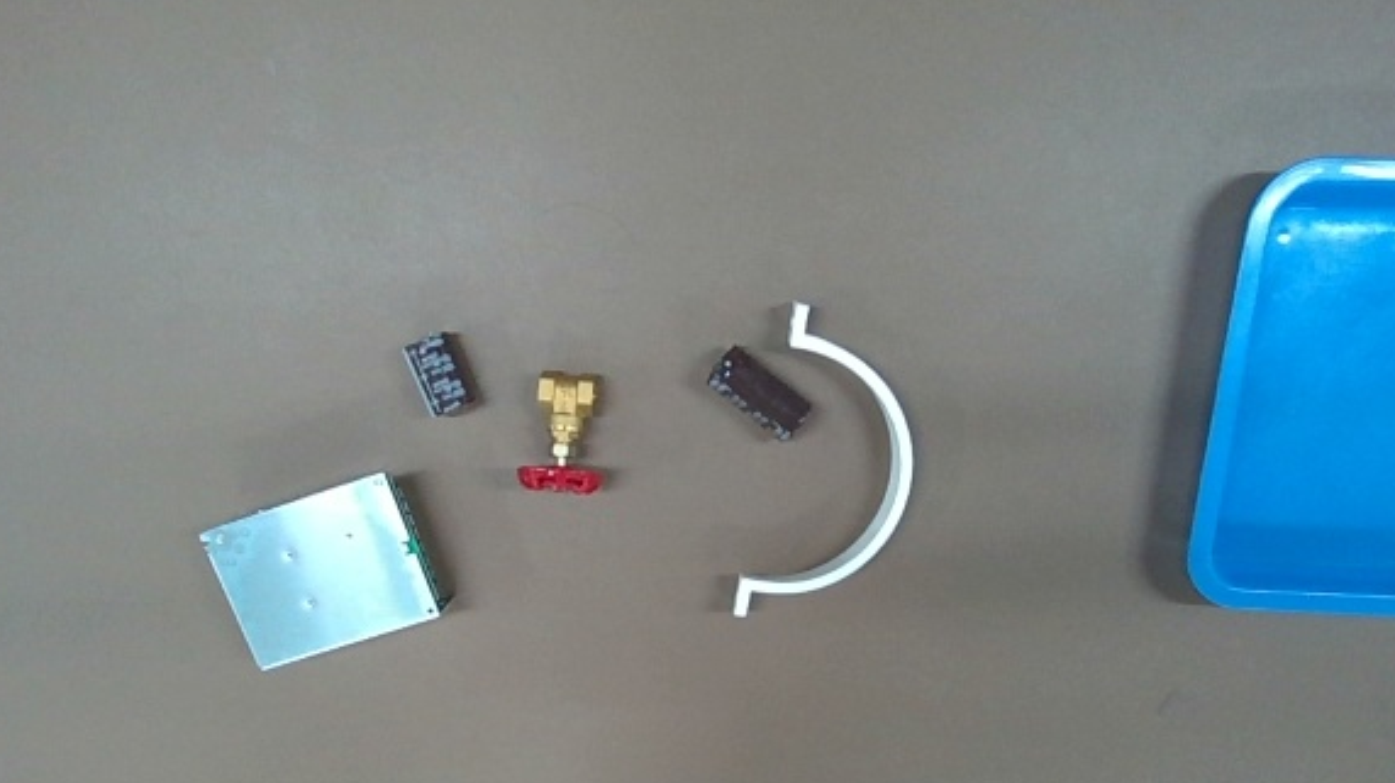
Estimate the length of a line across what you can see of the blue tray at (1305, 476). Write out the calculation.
Physical span ≈ 26.1 cm
Opposite edges: (1299, 164), (1299, 608)
Span in the image = 608 - 164 = 444 px
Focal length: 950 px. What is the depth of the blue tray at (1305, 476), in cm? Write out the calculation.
Distance = focal length · physical span / span in the image = 950 · 26.1 / 444 = 55.8 cm
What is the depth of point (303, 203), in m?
0.581
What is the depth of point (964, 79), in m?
0.547
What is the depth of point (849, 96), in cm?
55.2
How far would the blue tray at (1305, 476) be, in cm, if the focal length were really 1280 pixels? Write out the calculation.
Distance = focal length · physical span / span in the image = 1280 · 26.1 / 444 = 75.2 cm
